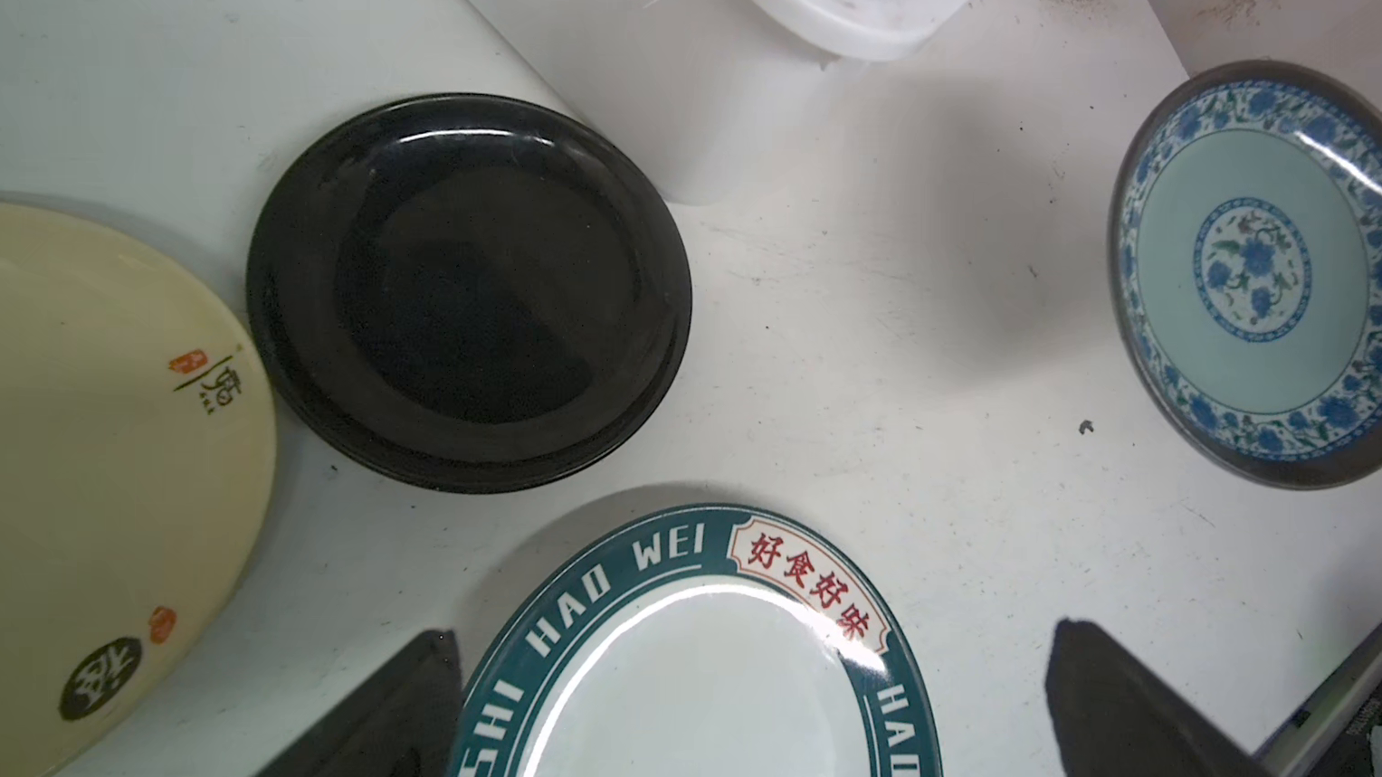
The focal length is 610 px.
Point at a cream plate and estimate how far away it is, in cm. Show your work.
Position in the image: (62, 455)
Edge pixels: (90, 220), (90, 747)
Apparent span = 747 - 220 = 527 px
Real span ≈ 13.6 cm
Depth = focal length · real span / apparent span = 610 · 13.6 / 527 = 15.7 cm
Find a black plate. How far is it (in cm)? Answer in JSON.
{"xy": [467, 290], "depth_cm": 23.5}
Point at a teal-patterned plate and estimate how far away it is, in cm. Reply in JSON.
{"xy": [1271, 268], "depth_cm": 24.4}
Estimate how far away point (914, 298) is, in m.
0.340
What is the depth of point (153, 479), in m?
0.180
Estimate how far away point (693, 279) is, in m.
0.285
